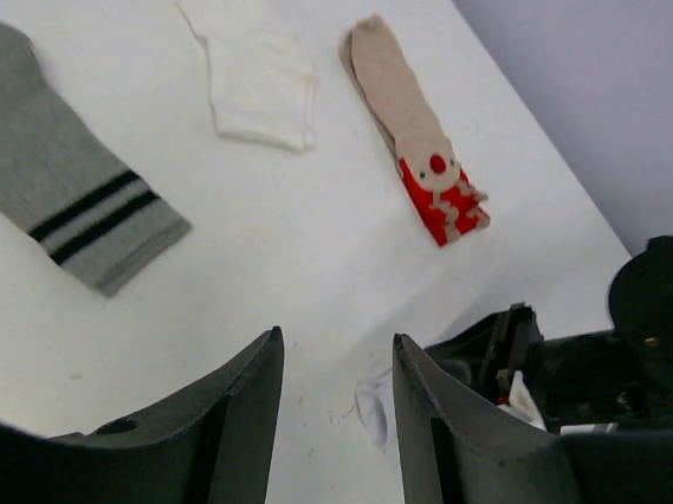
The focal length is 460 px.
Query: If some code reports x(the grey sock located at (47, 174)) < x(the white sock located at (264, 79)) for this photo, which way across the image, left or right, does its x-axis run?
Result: right
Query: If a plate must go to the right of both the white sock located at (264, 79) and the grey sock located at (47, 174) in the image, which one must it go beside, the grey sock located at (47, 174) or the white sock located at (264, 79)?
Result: the white sock
